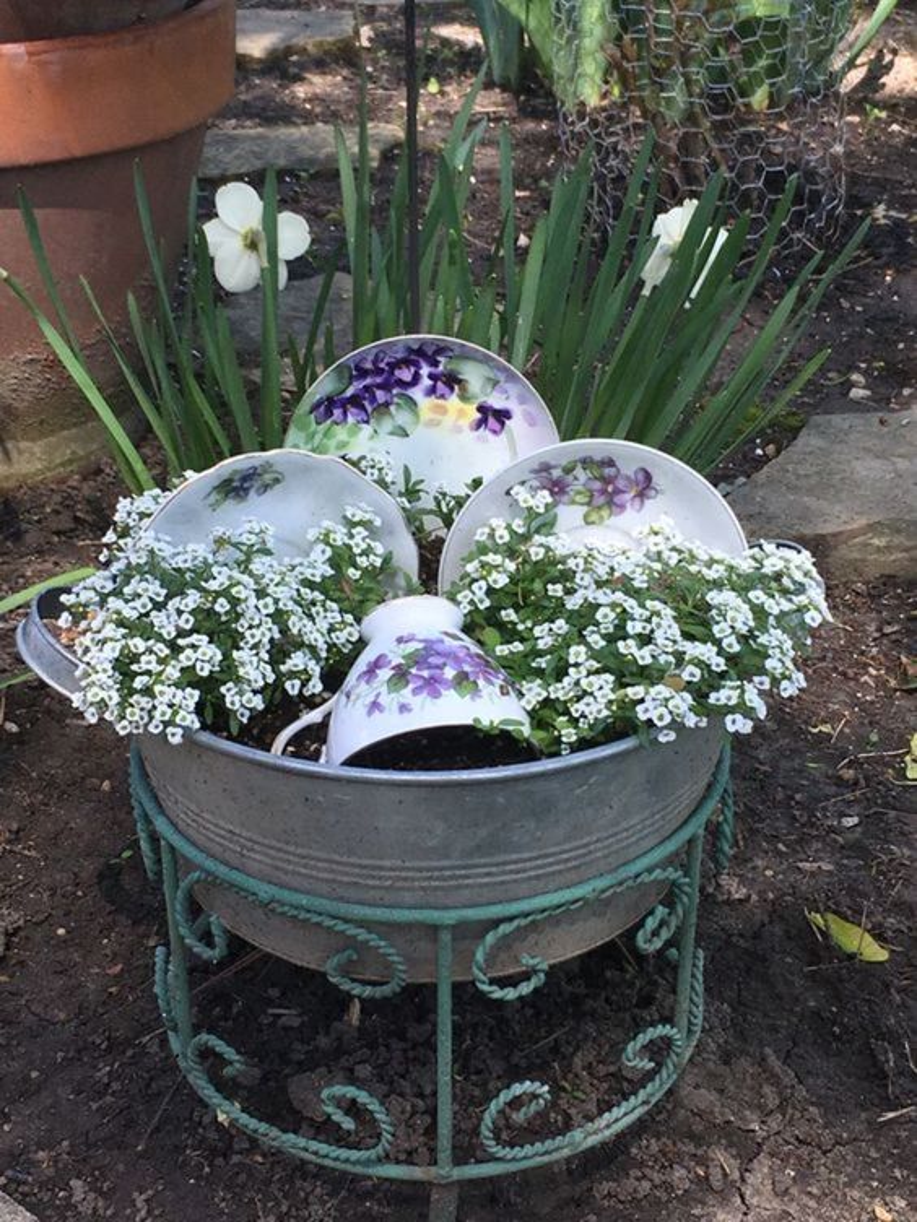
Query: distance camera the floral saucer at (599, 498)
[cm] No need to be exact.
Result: Around 121 cm.
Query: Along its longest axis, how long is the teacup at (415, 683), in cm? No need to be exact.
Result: Around 11 cm.
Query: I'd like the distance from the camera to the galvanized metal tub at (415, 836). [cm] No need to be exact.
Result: Around 107 cm.
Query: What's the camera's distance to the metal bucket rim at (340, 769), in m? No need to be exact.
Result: Around 1.05 m.
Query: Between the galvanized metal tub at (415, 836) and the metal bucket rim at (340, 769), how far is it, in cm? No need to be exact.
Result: Around 5 cm.
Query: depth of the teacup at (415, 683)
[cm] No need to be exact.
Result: Around 109 cm.
